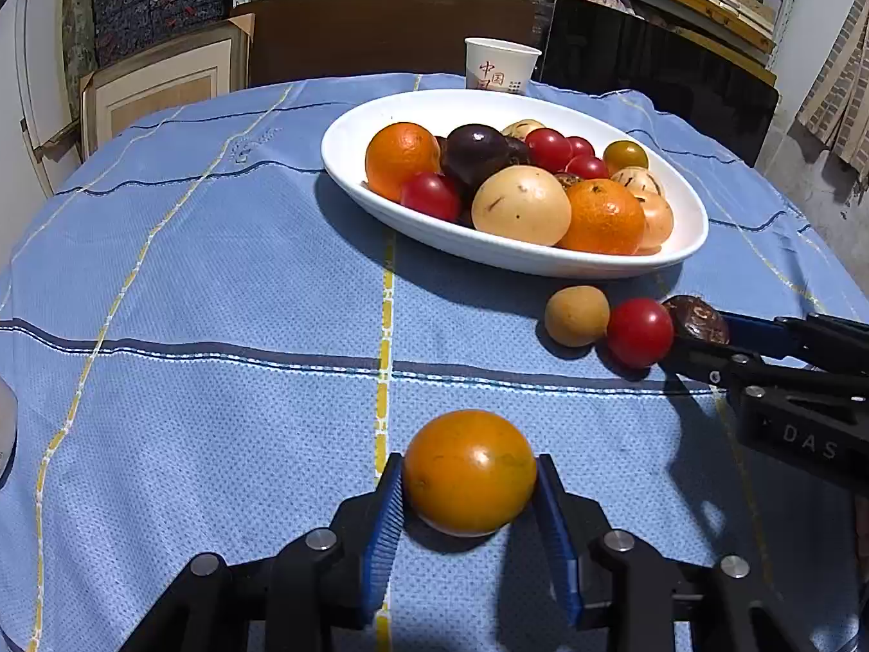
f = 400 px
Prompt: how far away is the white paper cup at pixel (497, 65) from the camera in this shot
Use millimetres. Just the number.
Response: 275

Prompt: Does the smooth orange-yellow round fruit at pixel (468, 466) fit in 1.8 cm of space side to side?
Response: Nope.

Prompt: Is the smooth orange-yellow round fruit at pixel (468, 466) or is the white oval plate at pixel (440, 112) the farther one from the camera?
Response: white oval plate

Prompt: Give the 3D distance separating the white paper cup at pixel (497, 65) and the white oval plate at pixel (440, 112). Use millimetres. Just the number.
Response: 74

